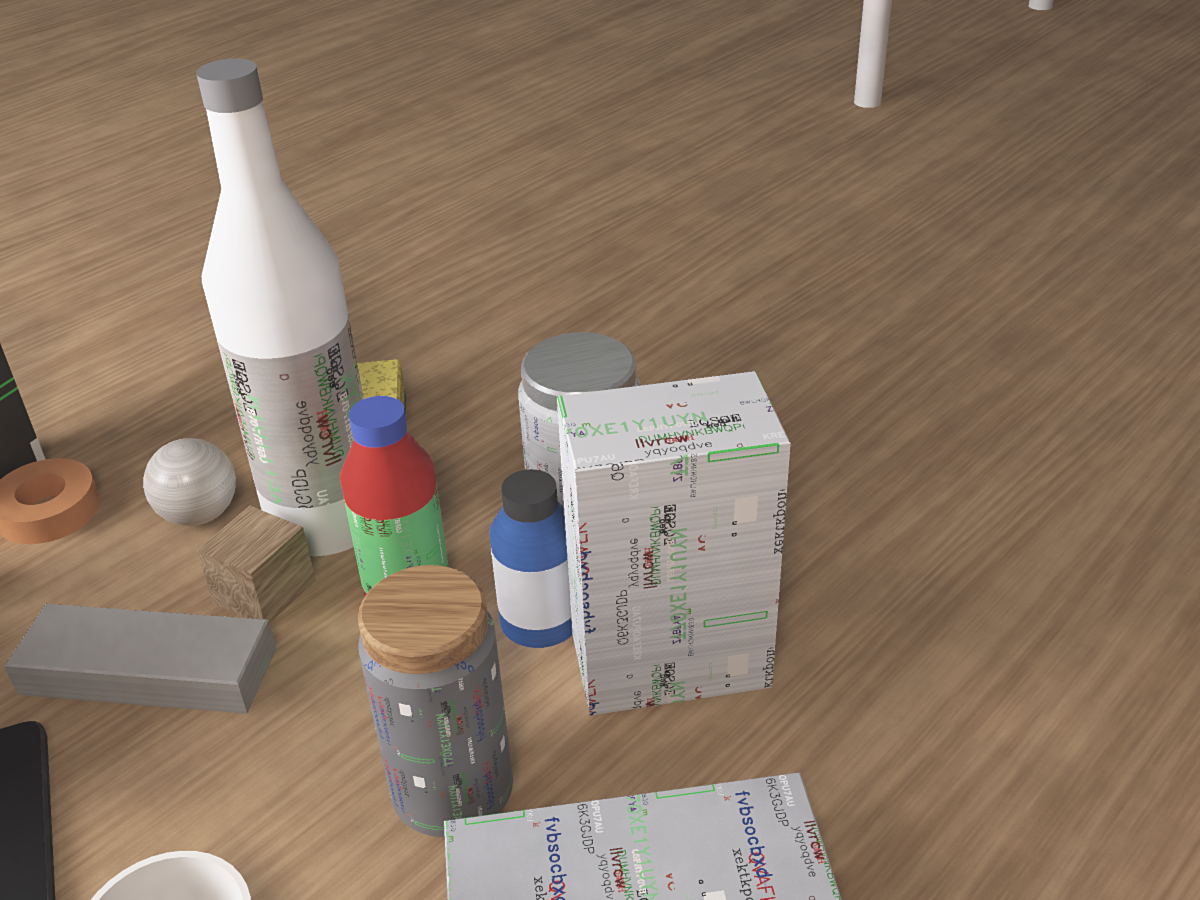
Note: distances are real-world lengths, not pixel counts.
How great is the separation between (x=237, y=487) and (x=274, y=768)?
24.7 centimetres

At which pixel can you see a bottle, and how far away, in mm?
[531, 561], 682 mm

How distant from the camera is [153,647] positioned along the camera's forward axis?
0.699 m

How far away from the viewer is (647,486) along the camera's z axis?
0.590m

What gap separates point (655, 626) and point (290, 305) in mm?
263

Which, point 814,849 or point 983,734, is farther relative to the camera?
point 983,734

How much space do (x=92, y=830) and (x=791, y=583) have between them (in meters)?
0.409

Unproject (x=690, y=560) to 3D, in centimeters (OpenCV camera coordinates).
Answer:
(4.5, 5.5, 62.4)

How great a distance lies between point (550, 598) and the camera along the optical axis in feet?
2.302

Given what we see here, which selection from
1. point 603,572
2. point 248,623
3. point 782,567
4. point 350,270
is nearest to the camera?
point 603,572

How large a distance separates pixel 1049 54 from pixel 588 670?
1.074 metres

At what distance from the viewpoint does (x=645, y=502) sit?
1.956ft

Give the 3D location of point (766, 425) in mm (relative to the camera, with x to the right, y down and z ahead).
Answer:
(80, -12, 599)

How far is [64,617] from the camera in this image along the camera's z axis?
2.361 ft

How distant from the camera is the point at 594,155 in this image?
49.05 inches

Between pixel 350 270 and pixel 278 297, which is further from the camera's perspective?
pixel 350 270

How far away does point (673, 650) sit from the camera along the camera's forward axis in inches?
26.06

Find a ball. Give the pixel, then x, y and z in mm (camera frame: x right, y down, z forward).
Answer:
[189,482], at (-256, 20, 783)

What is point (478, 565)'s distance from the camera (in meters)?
0.781
